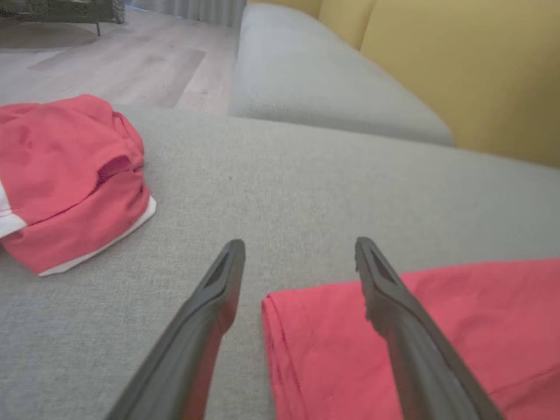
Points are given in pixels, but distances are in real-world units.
range the point at column 359, row 343 to the point at column 283, row 65:
75.1 cm
camera depth of the point at column 315, row 97:
63.0 cm
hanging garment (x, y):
Not in this picture
range to the garment at column 479, row 315:
20.1 cm
